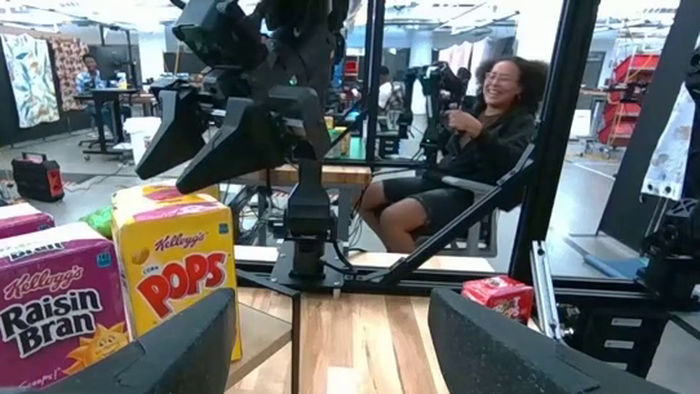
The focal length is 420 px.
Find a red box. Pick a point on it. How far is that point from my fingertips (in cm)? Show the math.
Where the fingertips would meet: at (338, 309), depth: about 11.0 cm
Red box: at (499, 292), depth: about 48.8 cm
Forward = object depth - fingertip depth = 48.8 - 11.0 = 37.8 cm
Right of the fingertips: about 22.3 cm
Down from the fingertips: about 4.7 cm
Distance = sqrt(forward^2 + right^2 + down^2) = sqrt(37.8^2 + 22.3^2 + 4.7^2) = 44.1 cm
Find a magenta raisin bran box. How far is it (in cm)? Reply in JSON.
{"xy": [34, 282], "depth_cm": 20.4}
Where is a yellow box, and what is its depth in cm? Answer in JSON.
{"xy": [172, 226], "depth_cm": 27.4}
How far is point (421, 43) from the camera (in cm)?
409.7
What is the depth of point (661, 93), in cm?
311.3
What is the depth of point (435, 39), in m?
4.08
